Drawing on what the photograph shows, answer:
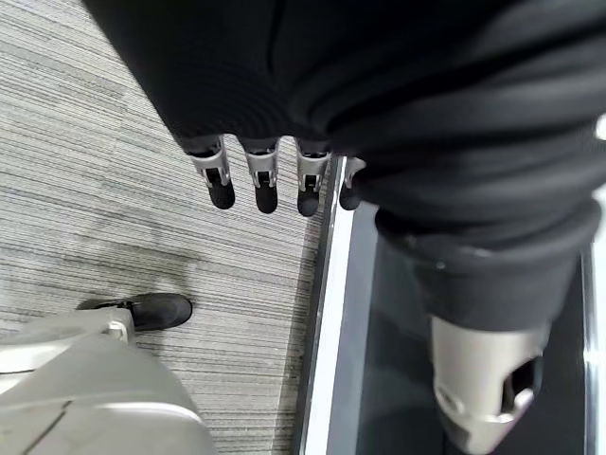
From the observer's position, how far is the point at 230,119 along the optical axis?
0.260ft

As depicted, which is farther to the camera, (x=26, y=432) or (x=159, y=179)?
(x=159, y=179)

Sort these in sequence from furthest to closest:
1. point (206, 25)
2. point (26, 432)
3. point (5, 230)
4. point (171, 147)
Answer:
point (171, 147)
point (5, 230)
point (26, 432)
point (206, 25)

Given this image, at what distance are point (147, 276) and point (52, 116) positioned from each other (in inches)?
13.29

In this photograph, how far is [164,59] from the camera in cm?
6.1

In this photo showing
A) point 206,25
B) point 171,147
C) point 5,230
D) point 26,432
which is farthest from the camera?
point 171,147

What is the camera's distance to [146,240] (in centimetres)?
59.0

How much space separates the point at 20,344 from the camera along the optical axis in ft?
0.781

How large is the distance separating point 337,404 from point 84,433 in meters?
0.569

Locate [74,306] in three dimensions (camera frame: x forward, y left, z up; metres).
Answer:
(0.528, 0.419, -0.110)

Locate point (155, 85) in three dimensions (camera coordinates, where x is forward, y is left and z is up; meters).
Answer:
(0.070, 0.037, 0.038)

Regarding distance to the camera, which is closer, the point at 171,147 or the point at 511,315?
the point at 511,315

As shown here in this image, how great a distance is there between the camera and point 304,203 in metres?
0.183

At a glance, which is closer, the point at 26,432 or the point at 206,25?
the point at 206,25

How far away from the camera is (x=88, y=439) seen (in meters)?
0.078

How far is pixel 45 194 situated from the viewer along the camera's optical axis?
0.525 metres

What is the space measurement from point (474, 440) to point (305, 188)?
0.433ft

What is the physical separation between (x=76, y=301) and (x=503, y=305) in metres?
0.660

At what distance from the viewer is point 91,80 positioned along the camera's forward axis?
57.1 cm

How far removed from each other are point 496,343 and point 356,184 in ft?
0.171

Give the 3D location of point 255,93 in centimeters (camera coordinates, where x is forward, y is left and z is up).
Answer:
(6.7, 1.2, 3.4)

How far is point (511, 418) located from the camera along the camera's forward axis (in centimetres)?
9.1
